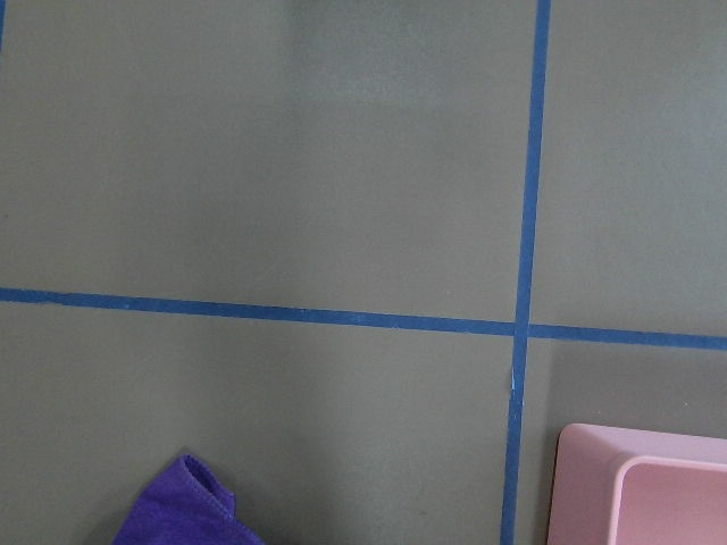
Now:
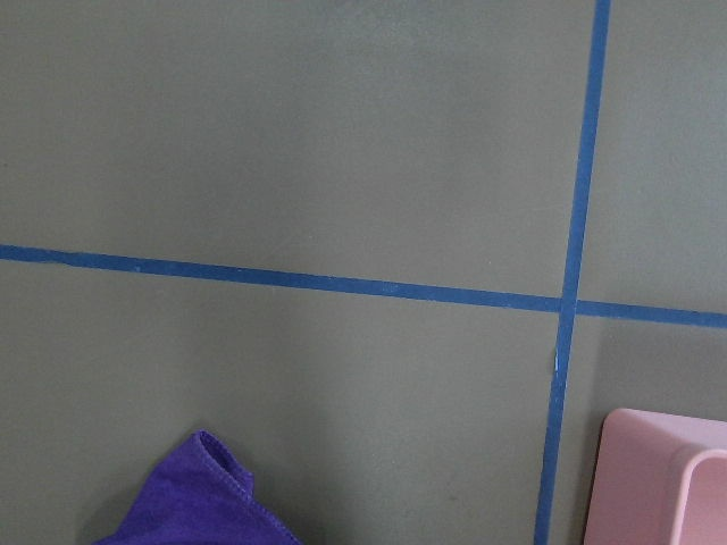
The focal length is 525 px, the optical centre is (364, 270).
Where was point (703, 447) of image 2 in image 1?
[633, 455]
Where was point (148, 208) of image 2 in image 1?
[136, 251]
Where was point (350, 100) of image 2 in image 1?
[317, 149]
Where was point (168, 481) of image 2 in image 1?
[156, 503]
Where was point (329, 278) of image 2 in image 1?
[302, 310]
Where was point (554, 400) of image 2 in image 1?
[513, 417]
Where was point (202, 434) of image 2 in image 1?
[187, 458]
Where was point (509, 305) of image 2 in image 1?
[467, 331]
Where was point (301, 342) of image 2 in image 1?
[277, 369]
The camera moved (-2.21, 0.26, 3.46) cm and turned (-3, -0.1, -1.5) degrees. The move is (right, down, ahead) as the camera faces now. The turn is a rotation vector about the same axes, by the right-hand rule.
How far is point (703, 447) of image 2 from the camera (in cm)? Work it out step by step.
In image 1: (633, 455)
Lens distortion: small
With the camera's turn undone = (633, 455) rotated by (3, 0.1, 1.5) degrees = (625, 432)
Disparity in x = 625 - 703 = -78 px
Pixels from centre = 625 - 364 = 261 px
Depth = (focal length * move right - pixels from centre * move ahead) / disparity = (525 * (-2.21) - 261 * 3.46) / (-78) = (-1160.25 - 903.06) / (-78) = -2063.31 / (-78) = 26.5 cm
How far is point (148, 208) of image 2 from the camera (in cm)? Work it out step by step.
In image 1: (136, 251)
Lens distortion: small
With the camera's turn undone = (136, 251) rotated by (3, 0.1, 1.5) degrees = (137, 217)
Disparity in x = 137 - 148 = -11 px
Pixels from centre = 137 - 364 = -227 px
Depth = (focal length * move right - pixels from centre * move ahead) / disparity = (525 * (-2.21) - (-227) * 3.46) / (-11) = (-1160.25 - (-785.42)) / (-11) = -374.83 / (-11) = 34.1 cm
